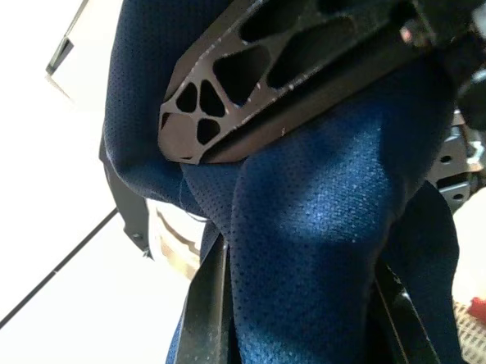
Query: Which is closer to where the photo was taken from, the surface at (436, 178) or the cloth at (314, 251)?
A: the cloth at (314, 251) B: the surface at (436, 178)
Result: A
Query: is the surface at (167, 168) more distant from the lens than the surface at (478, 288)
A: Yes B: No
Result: B
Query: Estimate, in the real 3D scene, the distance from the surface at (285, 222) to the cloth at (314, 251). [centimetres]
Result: 0.8cm
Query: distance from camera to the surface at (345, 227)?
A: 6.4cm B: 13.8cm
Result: A
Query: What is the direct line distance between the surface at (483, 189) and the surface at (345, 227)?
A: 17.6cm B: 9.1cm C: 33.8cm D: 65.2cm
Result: C
